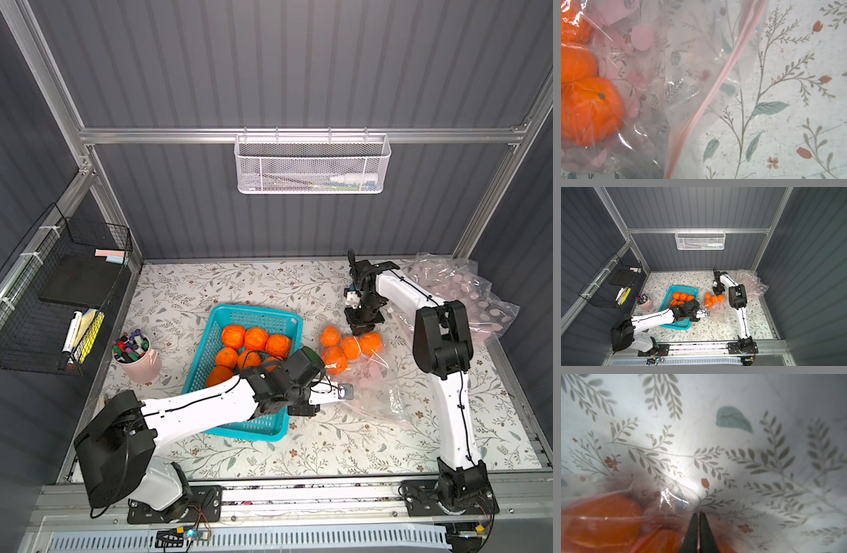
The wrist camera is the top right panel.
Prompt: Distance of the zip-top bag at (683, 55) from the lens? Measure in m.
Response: about 0.201 metres

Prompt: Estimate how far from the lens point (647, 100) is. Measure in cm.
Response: about 20.1 centimetres

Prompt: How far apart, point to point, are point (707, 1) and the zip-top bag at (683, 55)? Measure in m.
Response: about 0.061 metres

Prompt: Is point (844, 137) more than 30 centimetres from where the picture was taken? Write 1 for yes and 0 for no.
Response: 0

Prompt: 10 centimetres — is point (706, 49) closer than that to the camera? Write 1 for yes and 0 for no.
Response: 0

